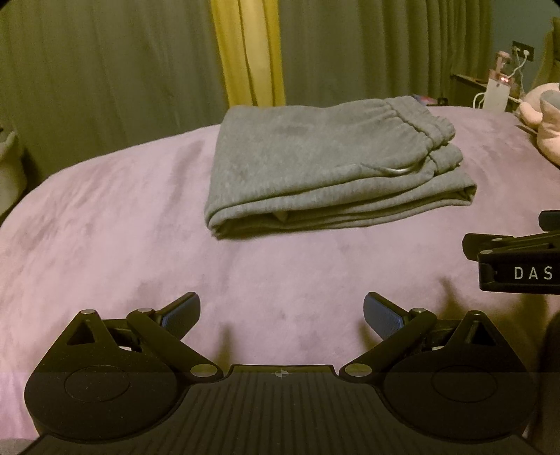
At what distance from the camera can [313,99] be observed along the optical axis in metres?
1.15

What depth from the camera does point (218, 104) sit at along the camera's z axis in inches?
42.47

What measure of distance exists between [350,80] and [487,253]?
1271 mm

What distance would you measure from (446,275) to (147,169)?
47.4cm

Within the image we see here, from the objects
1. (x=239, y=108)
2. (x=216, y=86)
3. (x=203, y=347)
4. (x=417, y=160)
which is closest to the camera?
(x=203, y=347)

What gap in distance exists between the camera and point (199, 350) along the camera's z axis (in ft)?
0.64

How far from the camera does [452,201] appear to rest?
28.8cm

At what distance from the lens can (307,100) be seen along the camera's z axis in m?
1.15

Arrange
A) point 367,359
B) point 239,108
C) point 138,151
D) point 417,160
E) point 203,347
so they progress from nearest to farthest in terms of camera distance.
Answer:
point 367,359 → point 203,347 → point 417,160 → point 239,108 → point 138,151

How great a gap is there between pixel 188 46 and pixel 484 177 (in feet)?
3.81

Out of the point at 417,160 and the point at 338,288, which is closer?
the point at 338,288

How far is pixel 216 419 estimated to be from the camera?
4.4cm

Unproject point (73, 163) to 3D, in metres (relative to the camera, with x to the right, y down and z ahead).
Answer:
(-1.131, -0.376, 1.058)

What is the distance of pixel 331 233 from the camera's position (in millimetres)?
282

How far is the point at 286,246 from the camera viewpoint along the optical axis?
0.27 meters

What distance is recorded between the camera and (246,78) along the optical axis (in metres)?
1.02

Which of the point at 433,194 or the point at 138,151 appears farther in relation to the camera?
the point at 138,151

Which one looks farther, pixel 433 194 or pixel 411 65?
pixel 411 65

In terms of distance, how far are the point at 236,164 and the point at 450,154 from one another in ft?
0.91

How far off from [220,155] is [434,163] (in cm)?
27.7

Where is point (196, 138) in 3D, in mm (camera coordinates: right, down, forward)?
(-167, -187, 476)

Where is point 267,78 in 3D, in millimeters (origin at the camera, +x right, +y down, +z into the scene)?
(-60, -698, 1041)

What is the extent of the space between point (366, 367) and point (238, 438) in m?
0.04
